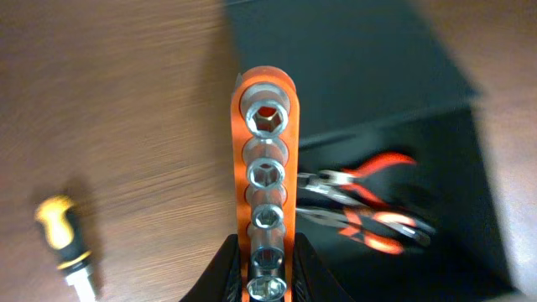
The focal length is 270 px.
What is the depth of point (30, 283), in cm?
27.9
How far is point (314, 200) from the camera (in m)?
0.306
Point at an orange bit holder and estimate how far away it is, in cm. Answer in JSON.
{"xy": [267, 74], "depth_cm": 6.7}
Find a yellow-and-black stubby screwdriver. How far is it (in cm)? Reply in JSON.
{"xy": [54, 213], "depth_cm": 25.3}
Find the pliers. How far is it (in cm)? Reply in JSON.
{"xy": [392, 231], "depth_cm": 30.9}
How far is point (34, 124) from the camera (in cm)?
27.8
